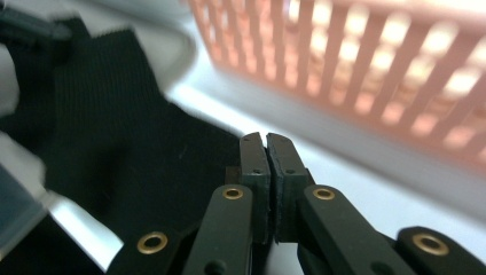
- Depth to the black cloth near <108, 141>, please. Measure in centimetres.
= 16.6
